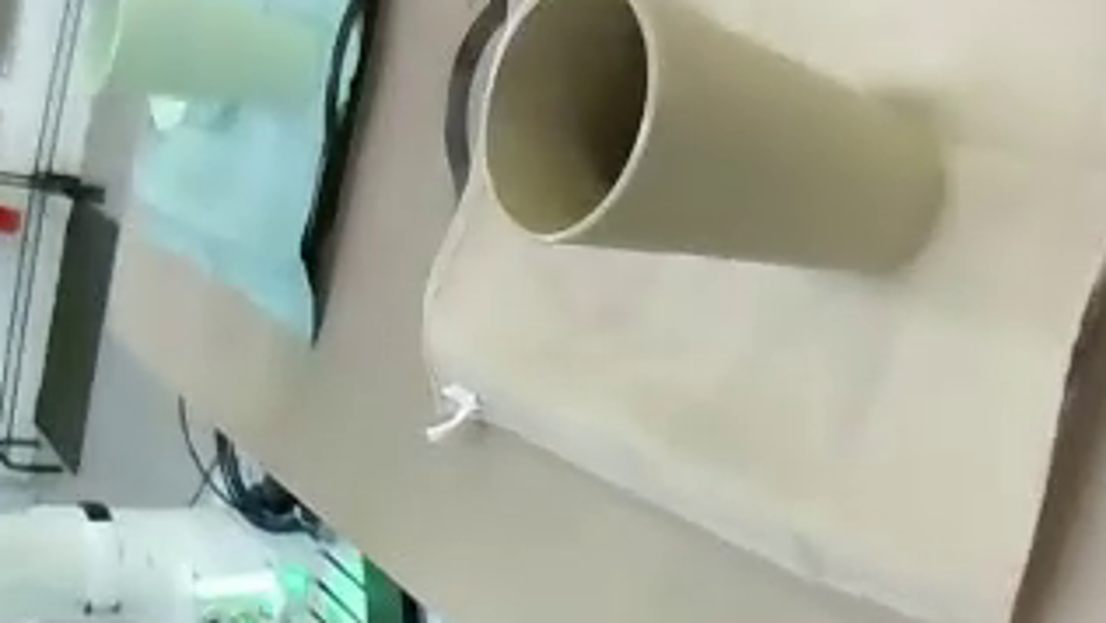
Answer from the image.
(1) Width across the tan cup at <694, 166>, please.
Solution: Roughly 7.4 centimeters
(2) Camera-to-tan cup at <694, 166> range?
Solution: Roughly 36.8 centimeters
